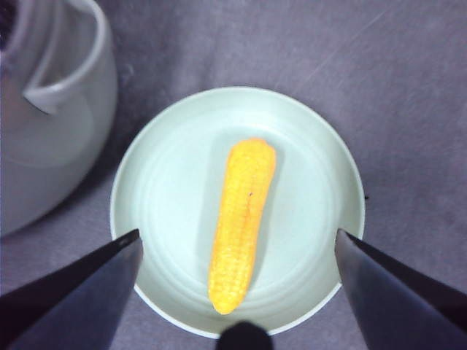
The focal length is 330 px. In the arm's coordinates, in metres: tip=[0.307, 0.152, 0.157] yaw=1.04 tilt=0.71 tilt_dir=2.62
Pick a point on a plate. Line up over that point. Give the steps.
Plate: at (321, 175)
Going straight down, the gripper lands at: (238, 260)
Offset right in the image ≈ 0.071 m
Offset up in the image ≈ 0.073 m
Image right, in the arm's axes = (cos(yaw), sin(yaw)) = (cos(1.04), sin(1.04)) = (0.506, 0.862)
Image up, in the arm's axes = (-sin(yaw), cos(yaw)) = (-0.862, 0.506)
Move = offset right * image right + offset up * image up = 0.071 * (0.506, 0.862) + 0.073 * (-0.862, 0.506) = (-0.027, 0.098) m
New position = tip + move = (0.307, 0.152) + (-0.027, 0.098) = (0.280, 0.250) m
Distance to move = sqrt((-0.027)^2 + 0.098^2) = 0.102 m
Lined up to begin with (within 0.02 m)? 0.102 >= 0.02, so no
